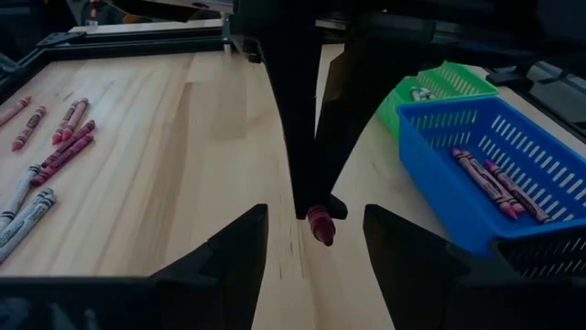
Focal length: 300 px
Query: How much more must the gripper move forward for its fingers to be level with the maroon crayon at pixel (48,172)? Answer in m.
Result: Something like 0.181 metres.
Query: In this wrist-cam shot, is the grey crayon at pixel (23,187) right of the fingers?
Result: no
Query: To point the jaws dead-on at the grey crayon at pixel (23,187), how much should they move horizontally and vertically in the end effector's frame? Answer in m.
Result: The sideways and vertical offset from the gripper's axis to the grey crayon at pixel (23,187) is 0.271 metres to the left and 0.058 metres down.
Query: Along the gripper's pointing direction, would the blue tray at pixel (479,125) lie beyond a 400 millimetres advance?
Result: no
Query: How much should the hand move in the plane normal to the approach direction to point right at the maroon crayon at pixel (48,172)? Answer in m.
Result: The in-plane displacement from the gripper axis to the maroon crayon at pixel (48,172) amounts to 0.262 metres to the left and 0.051 metres down.
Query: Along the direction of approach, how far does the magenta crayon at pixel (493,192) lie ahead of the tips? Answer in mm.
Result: Around 149 millimetres to go.
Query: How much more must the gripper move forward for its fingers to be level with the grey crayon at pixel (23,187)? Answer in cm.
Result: Something like 16.0 centimetres.
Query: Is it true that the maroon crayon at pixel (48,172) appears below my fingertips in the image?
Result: No.
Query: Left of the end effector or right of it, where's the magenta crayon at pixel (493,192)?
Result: Pretty sure it's right.
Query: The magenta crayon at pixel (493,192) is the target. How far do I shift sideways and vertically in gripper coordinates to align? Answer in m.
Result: You'd move 0.170 metres to the right and 0.058 metres down.
